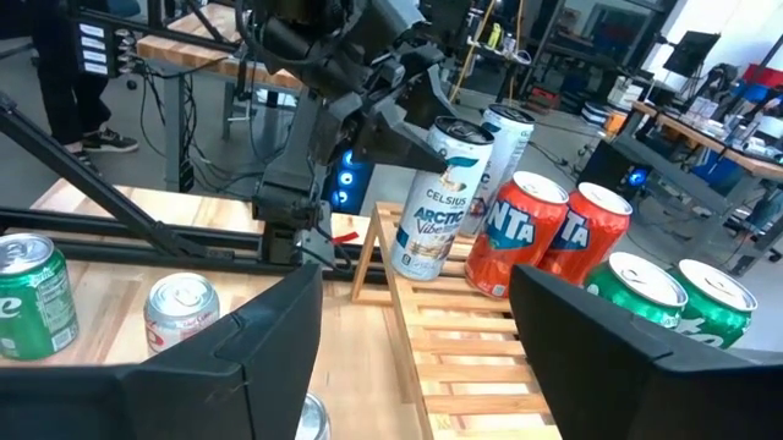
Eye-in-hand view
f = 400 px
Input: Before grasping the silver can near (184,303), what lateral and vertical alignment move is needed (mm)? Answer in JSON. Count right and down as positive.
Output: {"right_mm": -199, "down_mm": 147}
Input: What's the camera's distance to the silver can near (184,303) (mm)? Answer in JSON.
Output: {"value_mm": 364}
